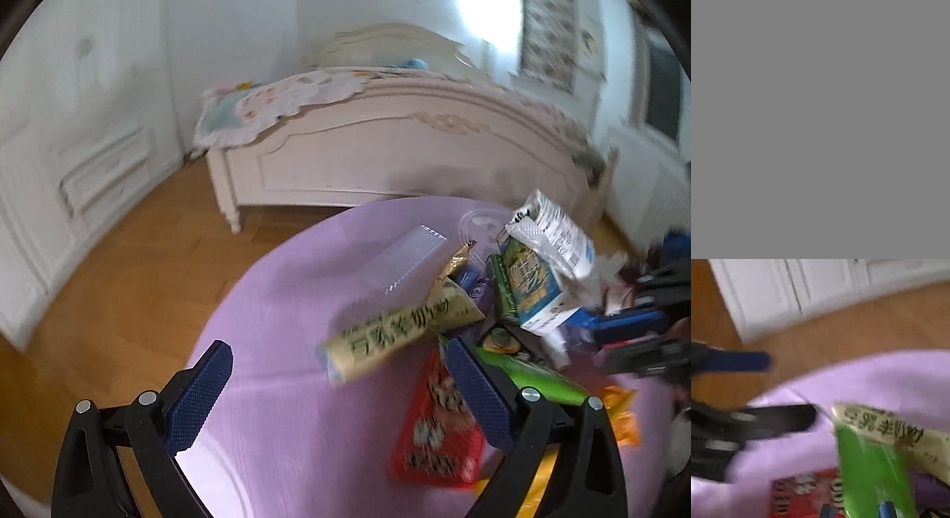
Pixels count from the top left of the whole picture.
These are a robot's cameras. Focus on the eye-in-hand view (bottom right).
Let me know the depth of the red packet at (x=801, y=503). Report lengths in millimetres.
Maybe 193 millimetres.
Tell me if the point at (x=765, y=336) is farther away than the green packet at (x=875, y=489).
Yes
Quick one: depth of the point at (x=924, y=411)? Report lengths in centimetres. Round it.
The camera is 27 centimetres from the point at (x=924, y=411).
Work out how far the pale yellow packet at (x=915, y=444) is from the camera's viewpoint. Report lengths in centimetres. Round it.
19 centimetres.
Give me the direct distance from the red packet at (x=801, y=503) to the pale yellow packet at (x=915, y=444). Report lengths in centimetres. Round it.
9 centimetres
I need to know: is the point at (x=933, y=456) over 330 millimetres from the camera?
No
